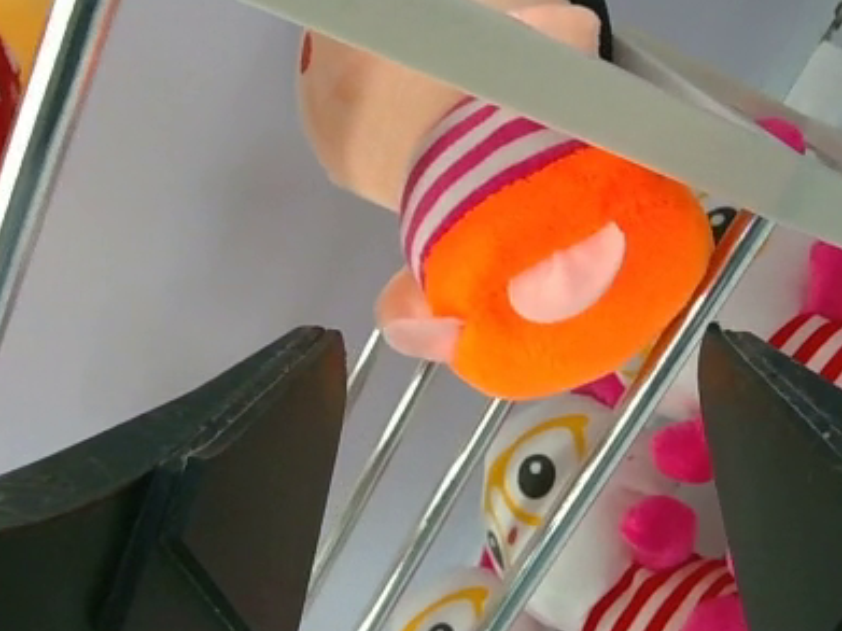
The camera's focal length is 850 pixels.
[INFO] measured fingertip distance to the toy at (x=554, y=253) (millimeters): 57
